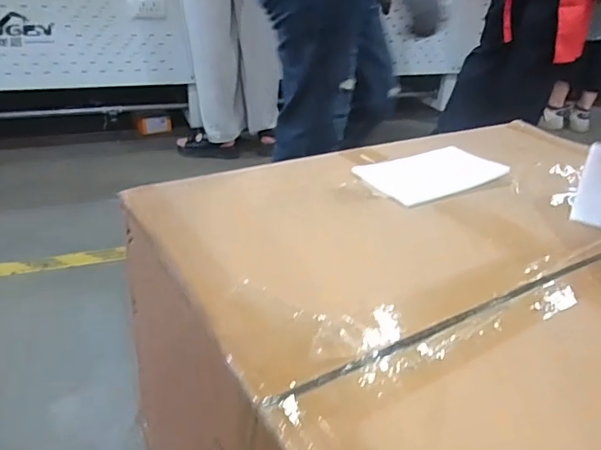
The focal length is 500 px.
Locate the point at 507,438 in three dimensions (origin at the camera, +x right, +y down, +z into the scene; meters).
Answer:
(0.100, 0.103, 0.239)

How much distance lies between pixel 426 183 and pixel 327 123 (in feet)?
2.049

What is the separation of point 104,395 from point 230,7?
1404 mm

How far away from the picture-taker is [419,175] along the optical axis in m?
0.482

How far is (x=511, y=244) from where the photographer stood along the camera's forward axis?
1.293 ft

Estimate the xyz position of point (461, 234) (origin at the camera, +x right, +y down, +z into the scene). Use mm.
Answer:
(129, 8, 400)

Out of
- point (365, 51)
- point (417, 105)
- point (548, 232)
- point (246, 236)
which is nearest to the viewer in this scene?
point (246, 236)

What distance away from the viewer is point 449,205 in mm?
440

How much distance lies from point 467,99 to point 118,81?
146.2 centimetres

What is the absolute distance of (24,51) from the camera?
1.774 meters

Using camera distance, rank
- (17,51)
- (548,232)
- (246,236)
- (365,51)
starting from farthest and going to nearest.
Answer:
(17,51) > (365,51) > (548,232) > (246,236)

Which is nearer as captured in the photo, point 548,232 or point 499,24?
point 548,232

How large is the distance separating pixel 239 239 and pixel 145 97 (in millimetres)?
1923

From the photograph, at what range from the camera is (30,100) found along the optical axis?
1.969 metres

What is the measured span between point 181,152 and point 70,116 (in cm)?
49.0

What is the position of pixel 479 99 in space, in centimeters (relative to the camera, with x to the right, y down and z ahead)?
(76.0, -53.4, 210.7)

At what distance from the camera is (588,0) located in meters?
1.659

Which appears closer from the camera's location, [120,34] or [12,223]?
[120,34]

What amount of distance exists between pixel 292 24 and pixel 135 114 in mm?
1388

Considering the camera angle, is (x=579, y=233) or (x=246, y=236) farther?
(x=579, y=233)

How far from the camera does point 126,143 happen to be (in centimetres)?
217.0

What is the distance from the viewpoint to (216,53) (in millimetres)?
1889

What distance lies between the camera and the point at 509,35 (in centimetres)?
184.5
